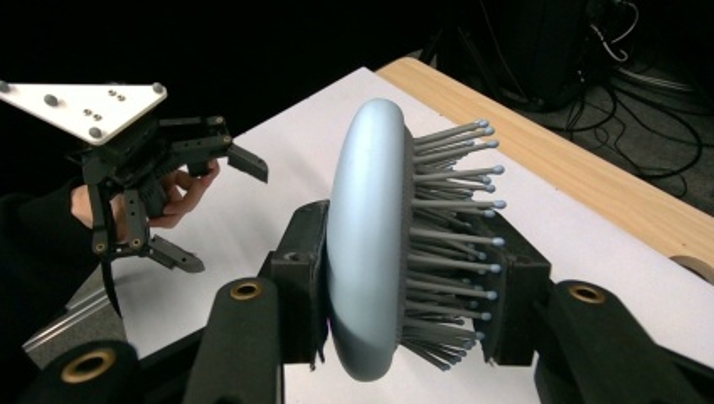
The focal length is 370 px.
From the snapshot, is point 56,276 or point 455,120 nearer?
point 56,276

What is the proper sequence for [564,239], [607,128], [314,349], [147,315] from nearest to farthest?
[314,349]
[564,239]
[147,315]
[607,128]

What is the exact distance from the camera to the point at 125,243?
26.5 centimetres

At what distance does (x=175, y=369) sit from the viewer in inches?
2.49

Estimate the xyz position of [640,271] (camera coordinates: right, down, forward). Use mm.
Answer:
(281, 68, 357)

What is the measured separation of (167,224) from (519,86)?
57.77 inches

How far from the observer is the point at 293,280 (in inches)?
2.90

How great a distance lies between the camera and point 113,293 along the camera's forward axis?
454mm

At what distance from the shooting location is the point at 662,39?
143.1 cm

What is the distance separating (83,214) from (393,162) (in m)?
0.347

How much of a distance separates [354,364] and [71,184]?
1.192 feet

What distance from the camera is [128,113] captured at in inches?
9.47

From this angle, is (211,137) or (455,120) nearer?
(211,137)

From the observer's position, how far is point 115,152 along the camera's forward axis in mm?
252

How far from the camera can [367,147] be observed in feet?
0.257

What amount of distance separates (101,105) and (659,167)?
156.4 centimetres

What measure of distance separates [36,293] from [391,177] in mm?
415

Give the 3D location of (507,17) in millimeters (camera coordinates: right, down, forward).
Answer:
(545, -666, 1301)

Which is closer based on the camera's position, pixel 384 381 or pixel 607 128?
pixel 384 381

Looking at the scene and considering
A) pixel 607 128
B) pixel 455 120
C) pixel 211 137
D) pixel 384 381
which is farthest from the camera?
pixel 607 128

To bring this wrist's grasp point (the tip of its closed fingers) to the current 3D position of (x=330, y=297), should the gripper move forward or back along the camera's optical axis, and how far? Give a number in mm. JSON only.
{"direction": "back", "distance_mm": 33}

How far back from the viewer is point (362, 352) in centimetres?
7.8

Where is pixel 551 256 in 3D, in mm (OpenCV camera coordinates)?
(206, 56, 383)

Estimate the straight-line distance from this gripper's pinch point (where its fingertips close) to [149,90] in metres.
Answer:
0.220

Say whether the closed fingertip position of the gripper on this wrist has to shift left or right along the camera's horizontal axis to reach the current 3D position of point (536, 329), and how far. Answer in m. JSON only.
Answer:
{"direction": "right", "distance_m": 0.028}

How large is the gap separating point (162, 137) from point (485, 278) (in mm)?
293

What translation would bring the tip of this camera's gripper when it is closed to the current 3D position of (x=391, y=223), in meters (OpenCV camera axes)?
(-0.002, -0.004, -0.038)
